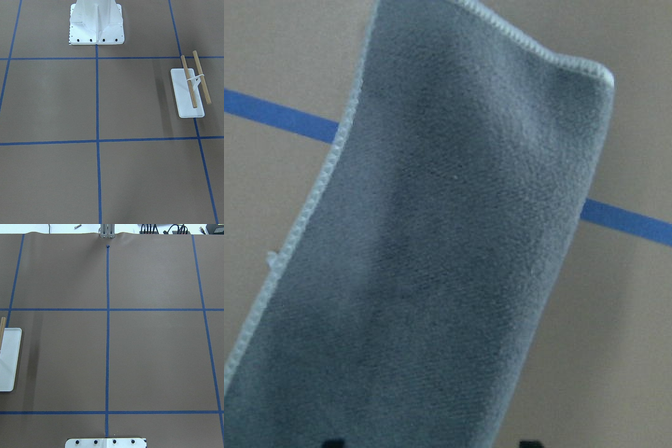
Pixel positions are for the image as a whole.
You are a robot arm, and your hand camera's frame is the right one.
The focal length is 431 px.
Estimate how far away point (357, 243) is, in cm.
17.8
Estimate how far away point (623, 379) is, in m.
0.186
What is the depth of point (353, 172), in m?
0.182
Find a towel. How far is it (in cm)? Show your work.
Location: (442, 262)
Opposite edges: (301, 211), (540, 316)
Size in pixels = sqrt((540 - 301)**2 + (316 - 211)**2) = 261 px
True size ~ 10.6 cm
Distance from the camera = focal length * true size / size in pixels = 431 * 10.6 / 261 = 17.5 cm
